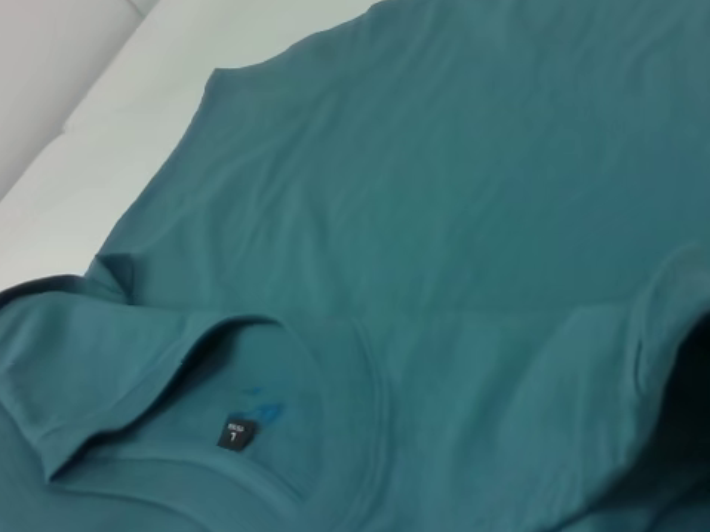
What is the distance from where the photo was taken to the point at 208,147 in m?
0.627

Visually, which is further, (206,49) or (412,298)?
(206,49)

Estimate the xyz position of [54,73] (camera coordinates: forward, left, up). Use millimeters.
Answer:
(1070, 353, 227)

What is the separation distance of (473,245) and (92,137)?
63.5 centimetres

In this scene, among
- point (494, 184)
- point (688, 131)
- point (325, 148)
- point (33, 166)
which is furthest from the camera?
point (33, 166)

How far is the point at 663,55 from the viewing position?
38.6 centimetres

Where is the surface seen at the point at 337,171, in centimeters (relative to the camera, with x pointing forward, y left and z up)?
(49.9, 1.0, 5.3)

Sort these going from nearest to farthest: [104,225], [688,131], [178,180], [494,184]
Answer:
[688,131] < [494,184] < [178,180] < [104,225]

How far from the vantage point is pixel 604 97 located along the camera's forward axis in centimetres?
39.5

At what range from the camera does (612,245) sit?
1.108 ft

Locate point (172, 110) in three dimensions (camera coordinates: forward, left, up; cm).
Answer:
(80.1, 16.1, 13.8)

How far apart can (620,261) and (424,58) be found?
23.3cm

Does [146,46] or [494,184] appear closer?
[494,184]

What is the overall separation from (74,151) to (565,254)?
0.693 metres

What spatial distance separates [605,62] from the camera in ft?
1.343

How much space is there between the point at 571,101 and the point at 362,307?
134 mm

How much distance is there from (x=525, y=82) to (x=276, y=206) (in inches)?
6.21

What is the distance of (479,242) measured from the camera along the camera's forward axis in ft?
1.261

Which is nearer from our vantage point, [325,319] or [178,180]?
[325,319]

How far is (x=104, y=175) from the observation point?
2.640 feet

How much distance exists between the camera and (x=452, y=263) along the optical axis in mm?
384

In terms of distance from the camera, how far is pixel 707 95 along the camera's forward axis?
14.06 inches

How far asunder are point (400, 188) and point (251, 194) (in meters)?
0.126
